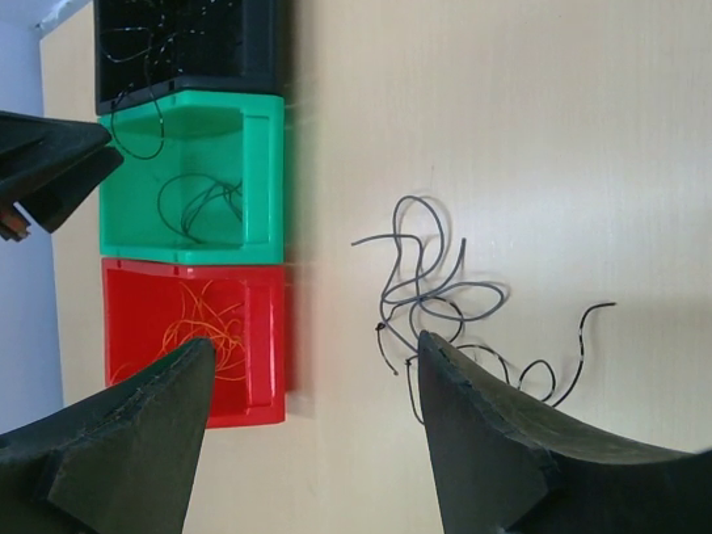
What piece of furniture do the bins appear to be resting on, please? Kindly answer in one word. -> Table
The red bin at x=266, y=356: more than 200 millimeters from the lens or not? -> yes
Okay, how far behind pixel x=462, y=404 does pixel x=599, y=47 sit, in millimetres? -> 163
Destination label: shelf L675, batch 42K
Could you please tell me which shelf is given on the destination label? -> The destination label gives shelf L675.
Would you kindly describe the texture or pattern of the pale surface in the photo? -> It has a fine, faint grain like that of light wood.
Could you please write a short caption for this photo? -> Robot grippers work near tangled wires and a row of coloured bins.
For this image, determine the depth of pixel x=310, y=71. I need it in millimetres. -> 386
